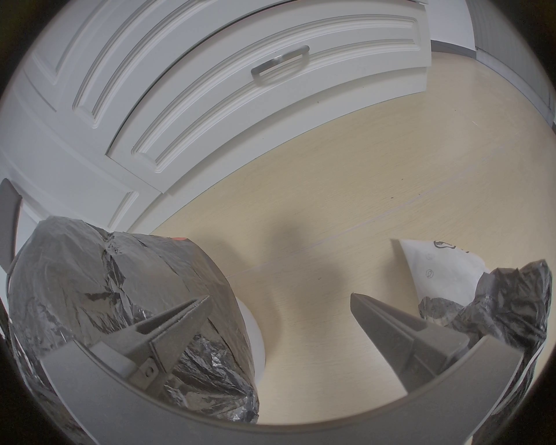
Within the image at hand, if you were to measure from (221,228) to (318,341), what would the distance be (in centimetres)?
26.4

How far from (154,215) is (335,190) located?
0.532 metres

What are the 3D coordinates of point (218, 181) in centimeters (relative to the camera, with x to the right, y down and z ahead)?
(-15.9, -11.2, 37.9)

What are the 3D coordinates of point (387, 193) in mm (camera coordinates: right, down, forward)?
(161, -44, 189)

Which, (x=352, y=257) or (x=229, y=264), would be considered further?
(x=229, y=264)

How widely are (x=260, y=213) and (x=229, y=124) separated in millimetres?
188

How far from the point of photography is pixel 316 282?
0.187 metres

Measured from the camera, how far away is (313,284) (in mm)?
188

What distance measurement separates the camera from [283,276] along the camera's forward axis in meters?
0.210

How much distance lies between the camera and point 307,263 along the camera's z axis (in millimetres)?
202

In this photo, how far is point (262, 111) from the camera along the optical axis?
0.249 meters

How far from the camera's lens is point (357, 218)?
19.6 centimetres

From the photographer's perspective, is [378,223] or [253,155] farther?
[253,155]

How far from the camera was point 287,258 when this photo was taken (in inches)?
8.60

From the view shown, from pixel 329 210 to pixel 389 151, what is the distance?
0.523 ft

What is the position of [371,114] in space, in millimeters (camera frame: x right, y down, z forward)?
(211, -244, 259)

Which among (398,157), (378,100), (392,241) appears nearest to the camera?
(392,241)

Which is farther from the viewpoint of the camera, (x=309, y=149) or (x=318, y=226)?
(x=309, y=149)

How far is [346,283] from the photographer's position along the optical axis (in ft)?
0.558

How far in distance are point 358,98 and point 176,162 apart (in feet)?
1.429

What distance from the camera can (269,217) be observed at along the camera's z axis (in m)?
0.262

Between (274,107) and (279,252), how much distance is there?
269 mm

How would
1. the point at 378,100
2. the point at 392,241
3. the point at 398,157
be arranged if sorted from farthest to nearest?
1. the point at 378,100
2. the point at 398,157
3. the point at 392,241
